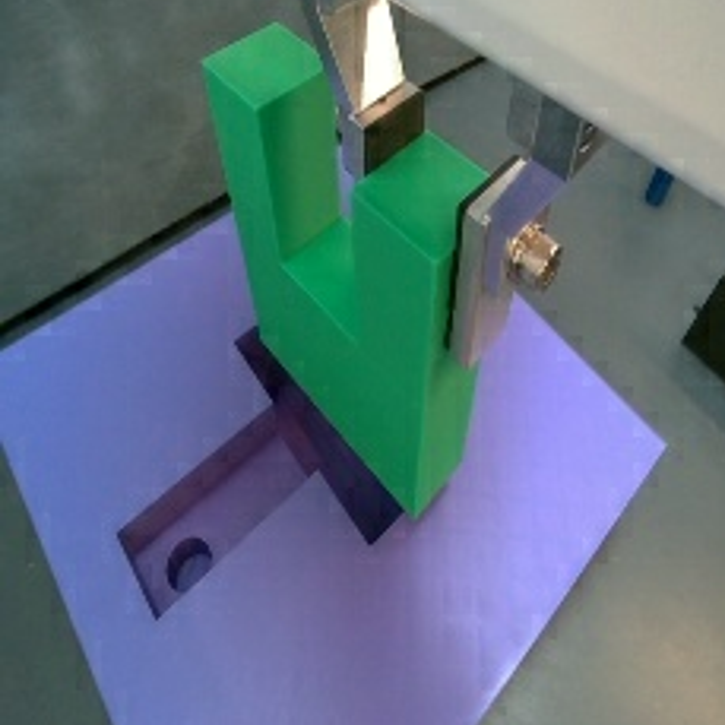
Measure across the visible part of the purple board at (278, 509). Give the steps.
Real size: about 24.4 cm
Edges: (29, 337), (511, 670)
Size in the image = sqrt((511 - 29)^2 + (670 - 337)^2) = 586 px
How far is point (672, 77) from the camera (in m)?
0.061
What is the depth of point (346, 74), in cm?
12.3
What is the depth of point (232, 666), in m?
0.178
